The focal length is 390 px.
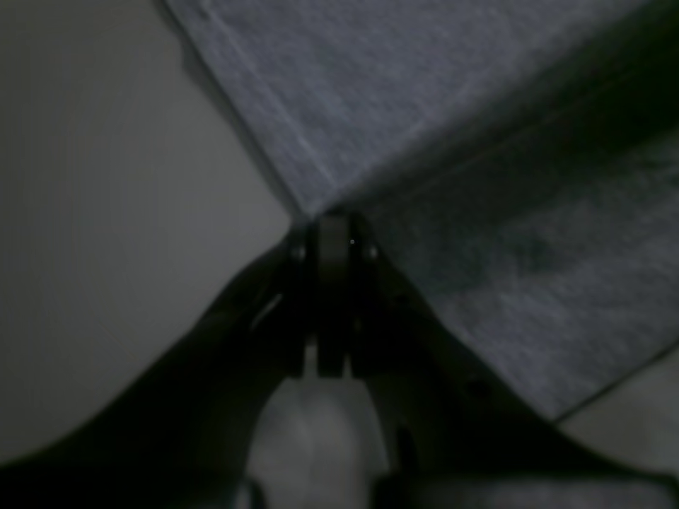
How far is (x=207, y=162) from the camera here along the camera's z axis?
0.200 metres

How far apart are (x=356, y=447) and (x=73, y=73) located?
0.272m

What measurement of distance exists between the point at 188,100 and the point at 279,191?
0.081m

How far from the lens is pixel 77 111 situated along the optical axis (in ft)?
0.752

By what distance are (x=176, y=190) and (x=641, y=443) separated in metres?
0.224

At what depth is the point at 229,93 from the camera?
0.202 m

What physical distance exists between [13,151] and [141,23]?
0.116 m

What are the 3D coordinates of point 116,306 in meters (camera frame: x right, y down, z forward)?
(-0.117, 0.027, 0.197)

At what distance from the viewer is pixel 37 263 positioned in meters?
0.216

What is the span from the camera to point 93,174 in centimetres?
21.8

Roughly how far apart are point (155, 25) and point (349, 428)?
24.7 centimetres

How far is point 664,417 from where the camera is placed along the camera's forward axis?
0.132 m

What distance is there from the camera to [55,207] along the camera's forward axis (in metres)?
0.221

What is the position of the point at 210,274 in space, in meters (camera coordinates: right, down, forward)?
(-0.064, 0.010, 0.187)

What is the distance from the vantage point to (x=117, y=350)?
0.192 m

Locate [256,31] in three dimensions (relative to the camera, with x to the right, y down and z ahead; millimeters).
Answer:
(-44, -119, 204)

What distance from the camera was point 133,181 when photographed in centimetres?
21.0
